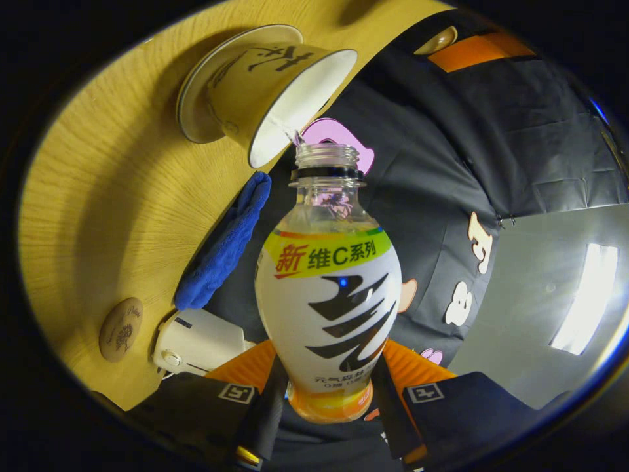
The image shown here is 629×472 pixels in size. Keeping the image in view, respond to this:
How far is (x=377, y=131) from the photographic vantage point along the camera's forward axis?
73.5cm

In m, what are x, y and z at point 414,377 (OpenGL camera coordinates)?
(0.044, -0.073, -0.066)

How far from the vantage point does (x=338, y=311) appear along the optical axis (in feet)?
0.202

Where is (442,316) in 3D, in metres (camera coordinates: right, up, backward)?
(0.618, -0.450, -0.815)

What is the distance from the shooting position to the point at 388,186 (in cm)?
77.1

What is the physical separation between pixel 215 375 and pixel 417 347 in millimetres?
976

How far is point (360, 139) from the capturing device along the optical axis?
740 millimetres

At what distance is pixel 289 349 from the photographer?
0.071m

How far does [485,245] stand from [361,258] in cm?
146.7

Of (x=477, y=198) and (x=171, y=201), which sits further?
(x=477, y=198)

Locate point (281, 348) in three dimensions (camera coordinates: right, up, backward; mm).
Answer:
(-15, -52, -75)

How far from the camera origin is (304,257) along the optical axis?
0.215 ft

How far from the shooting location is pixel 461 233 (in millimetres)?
909

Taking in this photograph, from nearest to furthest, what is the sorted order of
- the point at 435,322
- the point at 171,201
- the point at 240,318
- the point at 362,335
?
the point at 362,335 < the point at 171,201 < the point at 240,318 < the point at 435,322

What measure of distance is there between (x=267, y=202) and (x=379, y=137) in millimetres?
540

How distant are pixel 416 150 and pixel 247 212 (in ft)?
2.606

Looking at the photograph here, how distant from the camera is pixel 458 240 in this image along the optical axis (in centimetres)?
88.9

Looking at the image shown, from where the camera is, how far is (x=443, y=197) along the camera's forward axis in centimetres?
87.0

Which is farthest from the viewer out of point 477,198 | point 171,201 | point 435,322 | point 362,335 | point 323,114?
point 477,198

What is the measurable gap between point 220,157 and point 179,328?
0.307 metres

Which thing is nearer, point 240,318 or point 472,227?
point 240,318

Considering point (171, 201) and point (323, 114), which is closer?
point (171, 201)

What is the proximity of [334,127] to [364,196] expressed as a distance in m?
0.318
